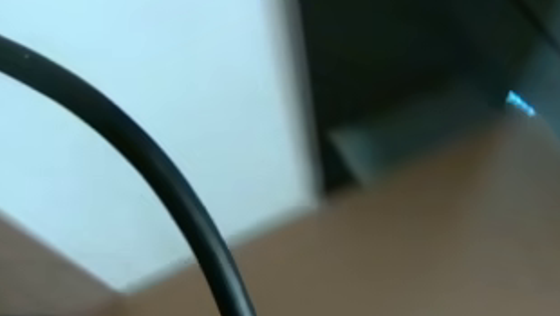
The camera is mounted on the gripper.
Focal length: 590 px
Operator: Which is nearest the camera out of the point at <336, 176> and the point at <109, 201>?
Robot: the point at <109, 201>
Operator: Which is nearest the camera out of the point at <286, 221> and the point at <409, 38>?
Robot: the point at <409, 38>
Operator: Which is nearest the camera out of the point at <145, 46> and the point at <78, 179>?
Robot: the point at <145, 46>
Operator: How far is the point at <289, 49> from where the picture was taken? Use centimetres.
Robot: 66.2 cm
Operator: Estimate the real-world distance between the point at <145, 46> and the point at <286, 221>. Use centimetres.
Robot: 51.4 cm
Operator: Determine the distance from the point at <336, 176> to the point at <109, 201>. Use centimetres.
Robot: 40.0 cm
Operator: What is the direct line distance between the point at <409, 38> and the point at <78, 179>? Use centimetres.
Robot: 47.0 cm
